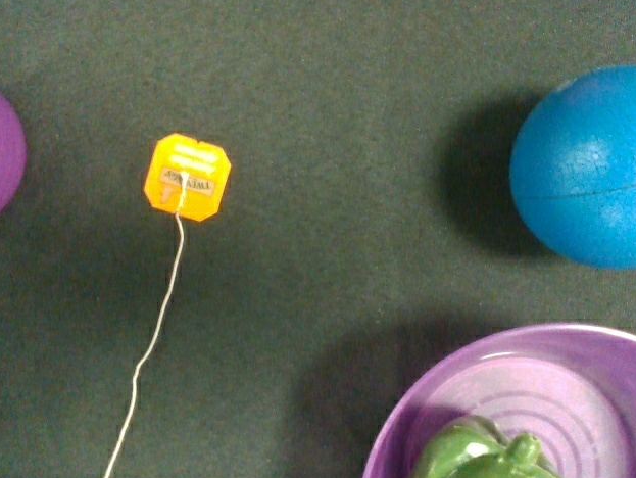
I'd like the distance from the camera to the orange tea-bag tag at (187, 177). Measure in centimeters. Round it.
around 22 centimeters
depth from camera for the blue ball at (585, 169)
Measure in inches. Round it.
around 7 inches
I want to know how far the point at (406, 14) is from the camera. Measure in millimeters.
around 228 millimeters
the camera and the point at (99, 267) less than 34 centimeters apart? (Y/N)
Y
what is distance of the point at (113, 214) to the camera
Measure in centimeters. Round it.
around 23 centimeters
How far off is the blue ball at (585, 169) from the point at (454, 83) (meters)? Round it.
around 0.07 meters
